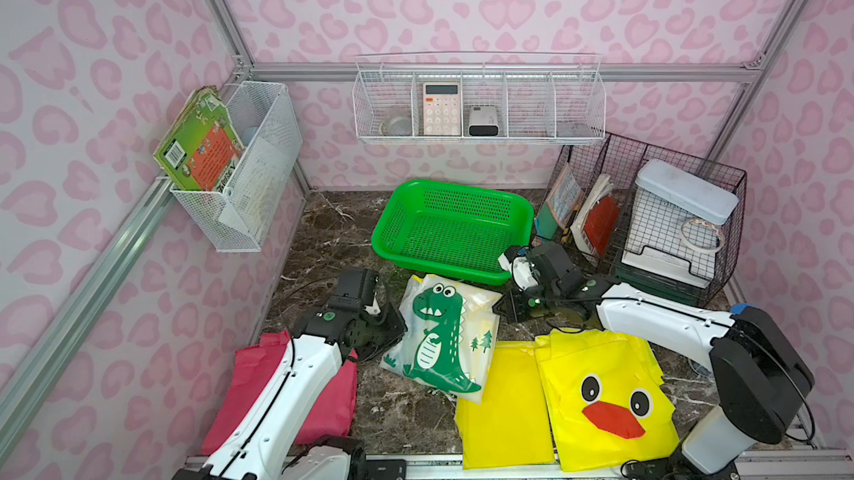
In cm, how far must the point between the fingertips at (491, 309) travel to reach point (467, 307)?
5.3
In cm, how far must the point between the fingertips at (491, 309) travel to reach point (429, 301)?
13.2
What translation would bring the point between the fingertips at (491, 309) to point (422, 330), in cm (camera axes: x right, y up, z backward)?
-13.9, -3.4, 3.0
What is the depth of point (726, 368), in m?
0.45
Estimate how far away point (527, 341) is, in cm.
92.0
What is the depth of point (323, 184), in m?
1.27
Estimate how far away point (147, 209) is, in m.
0.66
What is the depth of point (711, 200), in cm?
88.0
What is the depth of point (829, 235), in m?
0.81
